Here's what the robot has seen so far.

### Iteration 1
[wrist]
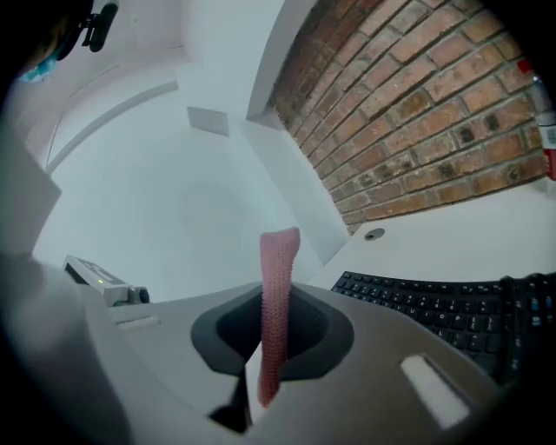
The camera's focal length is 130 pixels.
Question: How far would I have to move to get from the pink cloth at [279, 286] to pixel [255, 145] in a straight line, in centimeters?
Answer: 57.7 cm

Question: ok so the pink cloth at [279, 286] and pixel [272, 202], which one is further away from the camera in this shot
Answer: pixel [272, 202]

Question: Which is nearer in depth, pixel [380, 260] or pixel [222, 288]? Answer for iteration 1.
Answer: pixel [380, 260]

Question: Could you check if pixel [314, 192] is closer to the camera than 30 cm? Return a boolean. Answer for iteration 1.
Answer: false


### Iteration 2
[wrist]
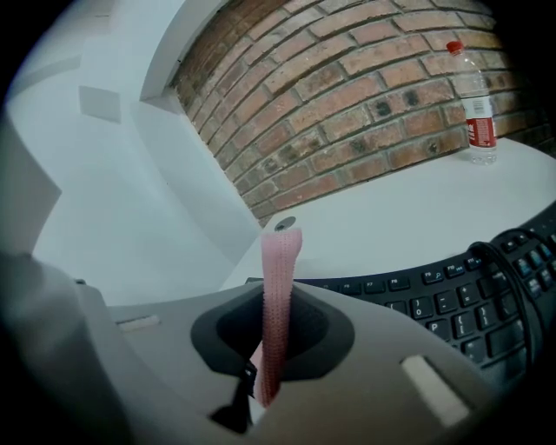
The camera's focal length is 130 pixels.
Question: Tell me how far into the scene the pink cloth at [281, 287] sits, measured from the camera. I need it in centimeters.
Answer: 8.0 cm


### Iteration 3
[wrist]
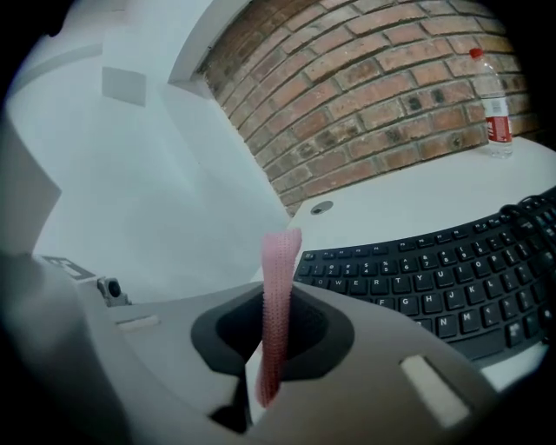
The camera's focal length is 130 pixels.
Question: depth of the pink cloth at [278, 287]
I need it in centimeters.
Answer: 7.9 cm

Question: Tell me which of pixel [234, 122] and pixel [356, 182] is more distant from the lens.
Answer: pixel [234, 122]

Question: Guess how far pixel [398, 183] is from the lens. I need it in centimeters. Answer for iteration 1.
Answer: 30.1 cm

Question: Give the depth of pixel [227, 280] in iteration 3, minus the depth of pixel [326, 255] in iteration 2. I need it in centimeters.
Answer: 16.8 cm

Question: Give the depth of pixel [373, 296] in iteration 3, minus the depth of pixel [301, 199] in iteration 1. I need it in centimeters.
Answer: -44.9 cm

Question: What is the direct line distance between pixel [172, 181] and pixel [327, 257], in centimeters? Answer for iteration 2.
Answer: 46.7 cm

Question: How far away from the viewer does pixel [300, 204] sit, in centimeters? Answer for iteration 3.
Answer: 49.7 cm

